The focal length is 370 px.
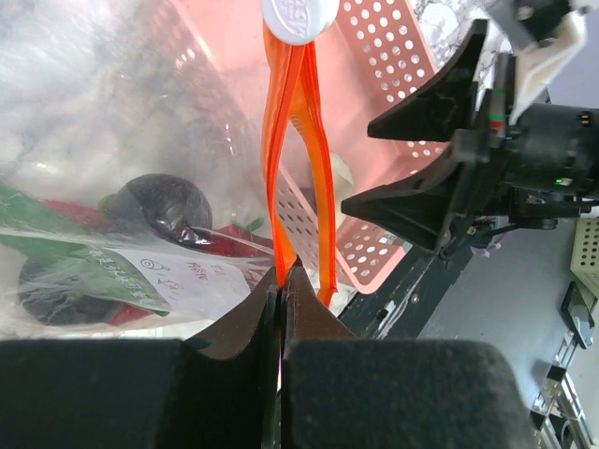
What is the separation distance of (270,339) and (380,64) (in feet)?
1.23

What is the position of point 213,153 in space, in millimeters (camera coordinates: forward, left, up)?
(318, 77, 66)

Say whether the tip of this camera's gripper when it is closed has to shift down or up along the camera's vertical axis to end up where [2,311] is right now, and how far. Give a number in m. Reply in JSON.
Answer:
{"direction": "down", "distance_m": 0.036}

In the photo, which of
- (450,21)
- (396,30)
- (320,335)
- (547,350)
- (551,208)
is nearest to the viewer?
(320,335)

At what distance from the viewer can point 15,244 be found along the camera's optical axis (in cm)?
24.2

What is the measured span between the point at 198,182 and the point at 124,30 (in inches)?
4.97

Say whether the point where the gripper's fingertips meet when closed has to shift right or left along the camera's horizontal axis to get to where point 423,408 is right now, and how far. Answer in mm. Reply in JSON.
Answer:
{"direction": "right", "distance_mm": 17}

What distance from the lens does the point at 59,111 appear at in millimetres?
254

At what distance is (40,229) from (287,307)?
232 millimetres

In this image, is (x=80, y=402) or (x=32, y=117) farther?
(x=32, y=117)

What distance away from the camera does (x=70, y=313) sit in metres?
0.26

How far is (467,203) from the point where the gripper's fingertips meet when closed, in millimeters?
131

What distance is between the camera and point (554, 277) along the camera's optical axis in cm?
72.2

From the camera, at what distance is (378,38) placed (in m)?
0.37

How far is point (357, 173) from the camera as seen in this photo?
41.2cm

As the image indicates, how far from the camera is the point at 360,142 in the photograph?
0.41 metres

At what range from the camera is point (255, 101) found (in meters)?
0.34

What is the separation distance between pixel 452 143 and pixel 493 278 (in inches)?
18.43

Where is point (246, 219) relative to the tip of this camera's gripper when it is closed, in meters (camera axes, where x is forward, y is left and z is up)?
(0.189, 0.045, 0.028)

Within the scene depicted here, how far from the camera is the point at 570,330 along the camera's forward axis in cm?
78.1

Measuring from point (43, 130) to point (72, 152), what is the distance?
0.071 feet

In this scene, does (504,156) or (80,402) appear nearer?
(80,402)

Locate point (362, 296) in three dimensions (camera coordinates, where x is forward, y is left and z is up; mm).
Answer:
(431, -70, -79)

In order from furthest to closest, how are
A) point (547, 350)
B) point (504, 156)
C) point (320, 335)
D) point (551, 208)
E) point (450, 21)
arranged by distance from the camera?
point (547, 350) → point (450, 21) → point (551, 208) → point (504, 156) → point (320, 335)

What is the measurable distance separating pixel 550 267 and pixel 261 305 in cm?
79.1

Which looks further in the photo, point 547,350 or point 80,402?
point 547,350

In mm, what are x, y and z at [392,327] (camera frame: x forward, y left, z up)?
(458, -112, -123)
